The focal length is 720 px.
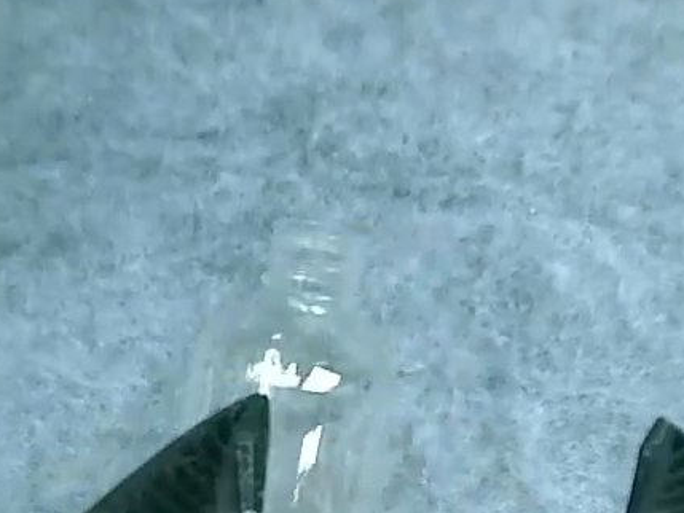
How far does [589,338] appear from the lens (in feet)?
0.528

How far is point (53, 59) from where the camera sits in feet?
0.483

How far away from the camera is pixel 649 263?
15.9cm

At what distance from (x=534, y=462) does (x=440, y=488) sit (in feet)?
0.074

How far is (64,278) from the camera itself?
0.503ft

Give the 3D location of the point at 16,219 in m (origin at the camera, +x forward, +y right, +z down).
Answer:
(0.152, -0.068, -0.008)

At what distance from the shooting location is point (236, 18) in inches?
5.81

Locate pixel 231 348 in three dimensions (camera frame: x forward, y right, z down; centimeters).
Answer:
(15.8, -2.4, 2.0)

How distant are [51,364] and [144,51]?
0.227ft

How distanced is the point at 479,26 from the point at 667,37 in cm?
4.0

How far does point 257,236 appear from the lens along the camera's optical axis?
155 millimetres

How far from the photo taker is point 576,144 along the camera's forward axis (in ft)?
0.508

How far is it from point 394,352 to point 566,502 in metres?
0.056

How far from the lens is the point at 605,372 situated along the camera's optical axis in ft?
0.533

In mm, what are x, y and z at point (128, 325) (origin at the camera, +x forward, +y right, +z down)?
(155, -46, 15)

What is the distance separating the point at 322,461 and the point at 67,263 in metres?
0.072

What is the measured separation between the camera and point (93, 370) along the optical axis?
156 millimetres

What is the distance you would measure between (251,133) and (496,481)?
0.320 ft
